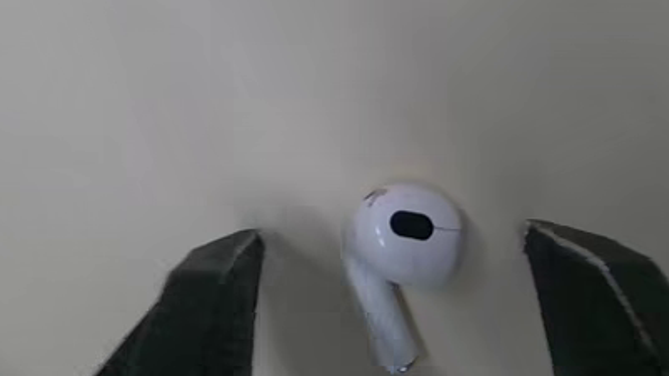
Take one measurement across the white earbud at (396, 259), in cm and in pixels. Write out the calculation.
Actual size ≈ 2.4 cm
Edges: (368, 326), (428, 188)
Apparent size = √((428 − 368)² + (326 − 188)²) = 150 px
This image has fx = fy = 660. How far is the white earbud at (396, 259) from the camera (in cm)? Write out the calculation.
Distance = focal length × actual size ÷ apparent size = 660 × 2.4 ÷ 150 = 10.6 cm
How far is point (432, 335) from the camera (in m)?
0.105
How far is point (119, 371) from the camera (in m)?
0.070
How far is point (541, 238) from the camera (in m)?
0.094
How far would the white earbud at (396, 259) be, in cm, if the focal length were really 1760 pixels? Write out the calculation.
Distance = focal length × actual size ÷ apparent size = 1760 × 2.4 ÷ 150 = 28.2 cm
